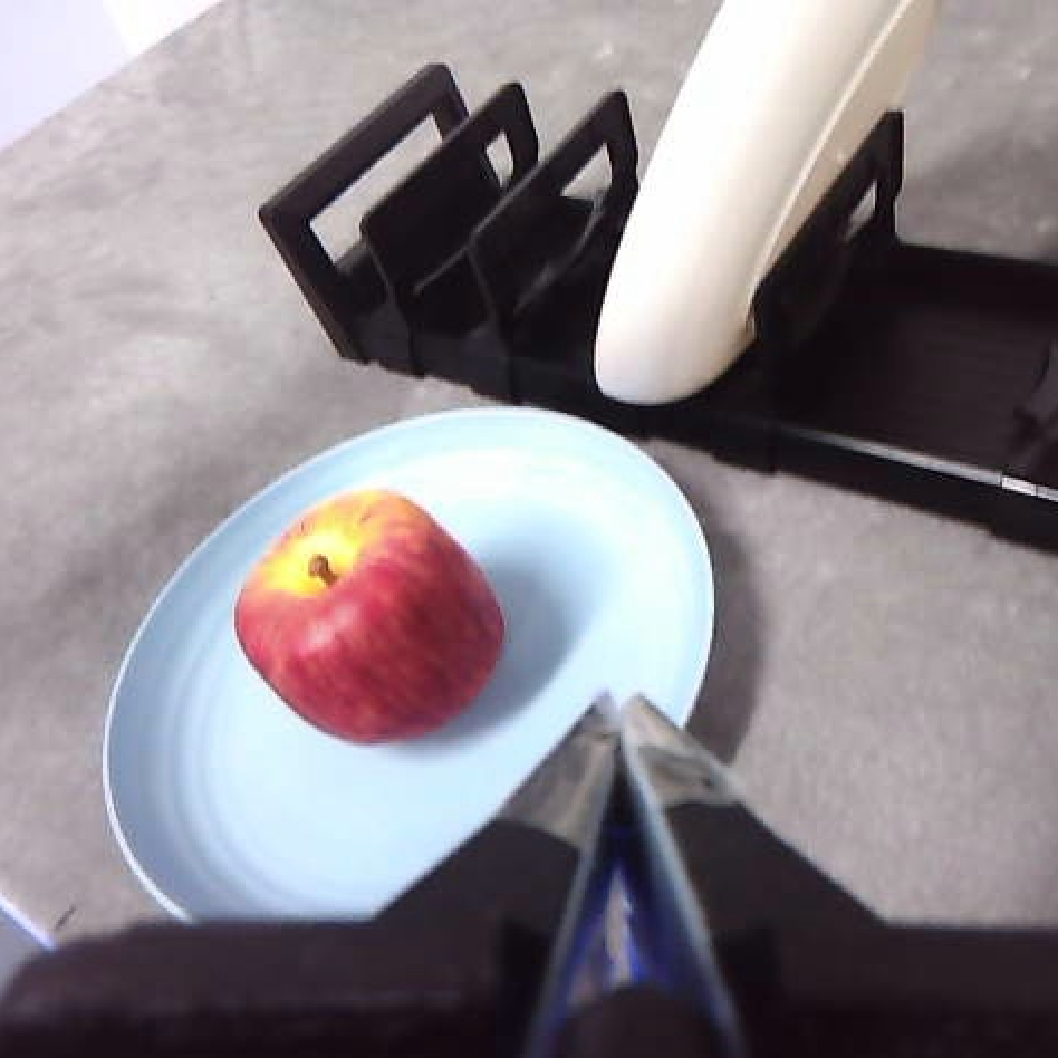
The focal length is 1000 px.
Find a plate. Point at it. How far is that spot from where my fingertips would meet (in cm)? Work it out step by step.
Where the fingertips would meet: pixel (619, 726), depth ≈ 13.4 cm
Plate: pixel (561, 561), depth ≈ 34.6 cm
Ahead = object depth − fingertip depth = 34.6 − 13.4 = 21.2 cm
Right of the fingertips ≈ -2.0 cm
Down from the fingertips ≈ -1.6 cm
Straight-line distance = √(ahead² + right² + down²) = √(21.2² + (-2.0)² + (-1.6)²) = 21.4 cm
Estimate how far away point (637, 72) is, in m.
0.573
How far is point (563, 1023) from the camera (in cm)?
8.0
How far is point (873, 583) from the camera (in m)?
0.319
